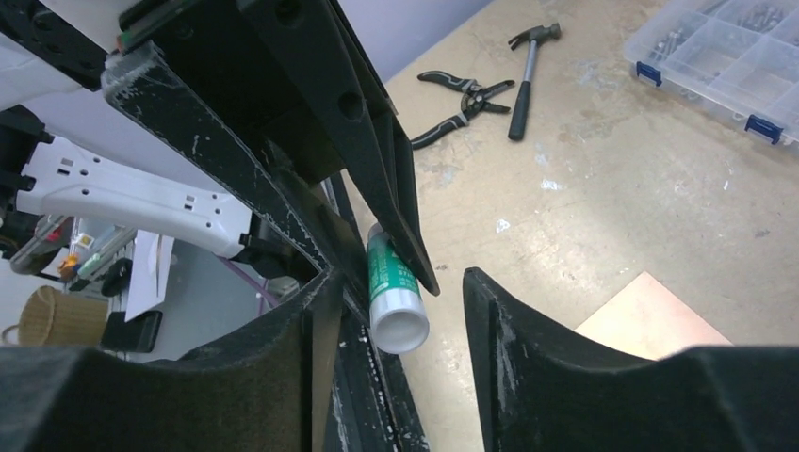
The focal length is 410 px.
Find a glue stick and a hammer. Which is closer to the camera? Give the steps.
Glue stick: pixel (398, 315), depth ≈ 13.6 cm
Hammer: pixel (539, 33), depth ≈ 53.2 cm
Depths: 13.6 < 53.2
Closer to the camera: glue stick
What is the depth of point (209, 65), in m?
0.13
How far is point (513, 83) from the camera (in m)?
0.54
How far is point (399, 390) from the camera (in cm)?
47.1
